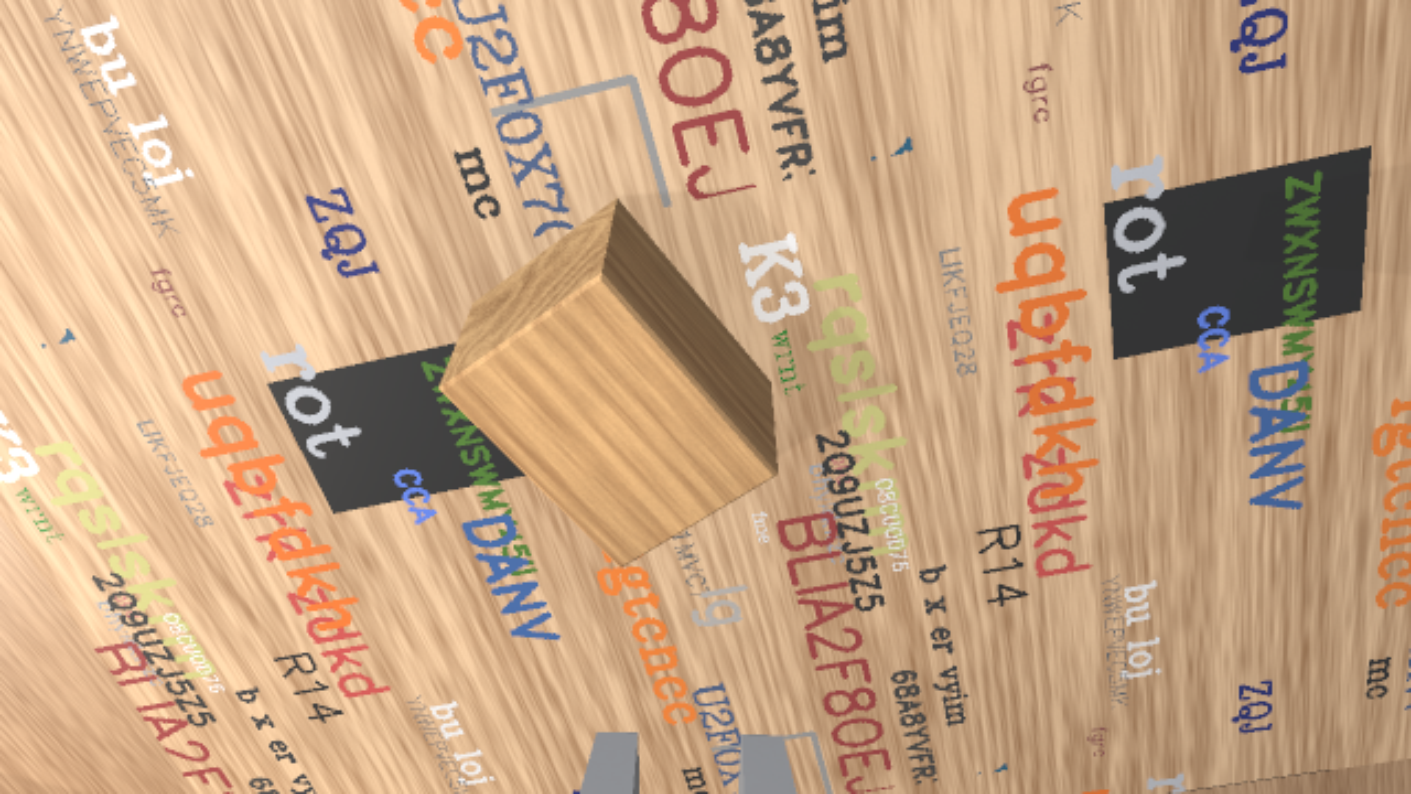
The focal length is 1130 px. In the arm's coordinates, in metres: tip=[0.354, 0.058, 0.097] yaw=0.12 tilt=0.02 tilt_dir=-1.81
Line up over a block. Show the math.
Block: pixel (616, 387)
Where the gripper would land: (703, 251)
Error right in the image ~ -0.019 m
Error up in the image ~ -0.013 m
Image right, in the arm's axes = (cos(yaw), sin(yaw)) = (cos(0.12), sin(0.12)) = (0.993, 0.120)
Image up, in the arm's axes = (-sin(yaw), cos(yaw)) = (-0.120, 0.993)
Move = error right * image right + error up * image up = -0.019 * (0.993, 0.120) + (-0.013) * (-0.120, 0.993) = (-0.017, -0.015) m
Target = tip + move = (0.354, 0.058) + (-0.017, -0.015) = (0.337, 0.043) m
Distance to move = sqrt((-0.017)**2 + (-0.015)**2) = 0.023 m
Lined up before moving (within 0.02 m)? 0.023 >= 0.02, so no
